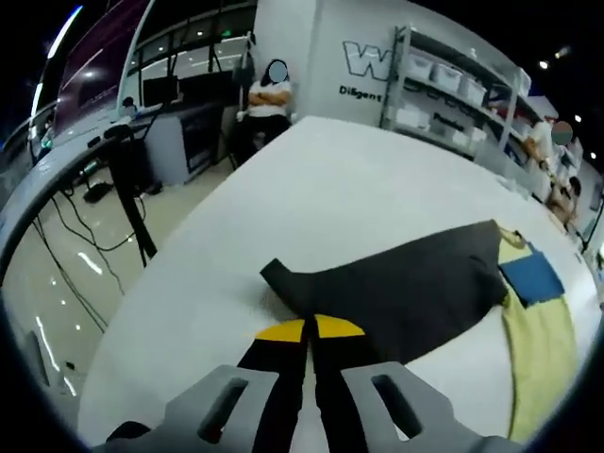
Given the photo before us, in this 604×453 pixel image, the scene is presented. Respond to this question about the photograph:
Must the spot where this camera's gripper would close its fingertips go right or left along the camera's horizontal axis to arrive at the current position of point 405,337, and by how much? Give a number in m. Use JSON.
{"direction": "right", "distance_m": 0.078}

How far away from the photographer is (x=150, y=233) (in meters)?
1.190

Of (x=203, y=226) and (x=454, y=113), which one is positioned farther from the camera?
(x=454, y=113)

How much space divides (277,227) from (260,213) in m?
0.035

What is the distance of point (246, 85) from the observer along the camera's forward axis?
68.90 inches

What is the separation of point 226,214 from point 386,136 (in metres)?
0.745

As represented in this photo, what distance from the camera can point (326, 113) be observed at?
7.355ft

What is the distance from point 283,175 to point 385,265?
224 millimetres

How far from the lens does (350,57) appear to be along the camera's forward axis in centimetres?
174.4

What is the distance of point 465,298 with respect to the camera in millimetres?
149

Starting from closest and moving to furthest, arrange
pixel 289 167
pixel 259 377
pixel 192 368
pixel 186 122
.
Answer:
pixel 259 377 → pixel 192 368 → pixel 289 167 → pixel 186 122

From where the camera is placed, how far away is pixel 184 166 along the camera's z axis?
1.533 m

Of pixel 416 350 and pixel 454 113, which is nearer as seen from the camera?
pixel 416 350

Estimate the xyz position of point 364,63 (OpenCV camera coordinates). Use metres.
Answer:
(0.710, -1.972, 1.768)

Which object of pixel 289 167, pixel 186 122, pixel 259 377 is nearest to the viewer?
pixel 259 377

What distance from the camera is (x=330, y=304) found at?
0.139 m

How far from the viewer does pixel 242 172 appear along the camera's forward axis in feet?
1.068

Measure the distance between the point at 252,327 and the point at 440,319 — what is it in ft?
0.517

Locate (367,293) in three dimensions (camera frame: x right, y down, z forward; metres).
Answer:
(0.050, 0.055, 0.151)

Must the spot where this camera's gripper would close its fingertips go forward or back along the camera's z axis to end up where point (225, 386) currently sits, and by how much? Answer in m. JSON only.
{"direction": "back", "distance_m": 0.078}

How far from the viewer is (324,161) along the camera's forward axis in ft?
1.277

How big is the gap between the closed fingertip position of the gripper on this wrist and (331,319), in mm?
31

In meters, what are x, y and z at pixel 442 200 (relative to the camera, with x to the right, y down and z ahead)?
(0.267, -0.050, 0.327)

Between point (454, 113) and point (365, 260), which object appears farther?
point (454, 113)

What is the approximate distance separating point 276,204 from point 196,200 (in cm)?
158.3

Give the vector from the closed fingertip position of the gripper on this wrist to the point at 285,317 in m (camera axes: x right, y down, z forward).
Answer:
(-0.014, 0.020, 0.019)

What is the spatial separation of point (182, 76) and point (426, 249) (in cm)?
409.0
